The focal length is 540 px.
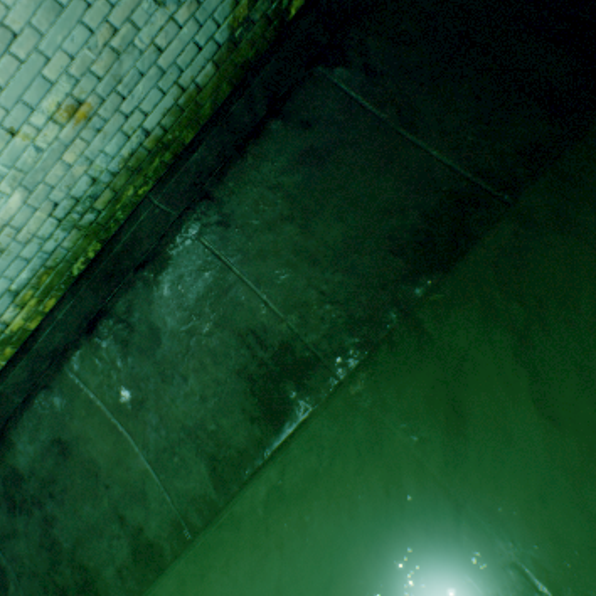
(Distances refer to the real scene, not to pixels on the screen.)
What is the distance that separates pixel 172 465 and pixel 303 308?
1240 mm

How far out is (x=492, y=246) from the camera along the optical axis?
9.80 feet

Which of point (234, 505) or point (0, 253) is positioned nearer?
point (0, 253)

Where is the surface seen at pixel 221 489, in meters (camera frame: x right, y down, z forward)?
(-0.45, 1.06, 3.17)

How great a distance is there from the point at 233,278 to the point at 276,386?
688 mm

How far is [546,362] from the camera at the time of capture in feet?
9.10

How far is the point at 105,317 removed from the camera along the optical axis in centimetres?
341

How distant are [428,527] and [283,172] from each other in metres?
1.99

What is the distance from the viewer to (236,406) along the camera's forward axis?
324 centimetres

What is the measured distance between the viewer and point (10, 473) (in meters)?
3.57

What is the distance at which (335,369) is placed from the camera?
3.05 m

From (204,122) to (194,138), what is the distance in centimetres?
12

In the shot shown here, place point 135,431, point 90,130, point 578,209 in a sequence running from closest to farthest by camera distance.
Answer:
point 90,130 → point 578,209 → point 135,431

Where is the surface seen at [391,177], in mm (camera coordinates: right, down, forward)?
(516, -698, 3118)

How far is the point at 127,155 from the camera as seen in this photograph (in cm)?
291

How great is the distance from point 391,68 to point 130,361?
7.92 ft

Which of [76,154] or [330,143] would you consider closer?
[76,154]

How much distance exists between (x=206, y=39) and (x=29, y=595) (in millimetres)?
3629

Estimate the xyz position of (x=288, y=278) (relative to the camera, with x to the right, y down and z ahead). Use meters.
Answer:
(-0.07, -0.13, 3.24)

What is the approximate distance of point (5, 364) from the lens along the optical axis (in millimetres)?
3372

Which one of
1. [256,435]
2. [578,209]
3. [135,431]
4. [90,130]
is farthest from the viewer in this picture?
[135,431]

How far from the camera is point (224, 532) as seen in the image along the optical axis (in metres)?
3.25
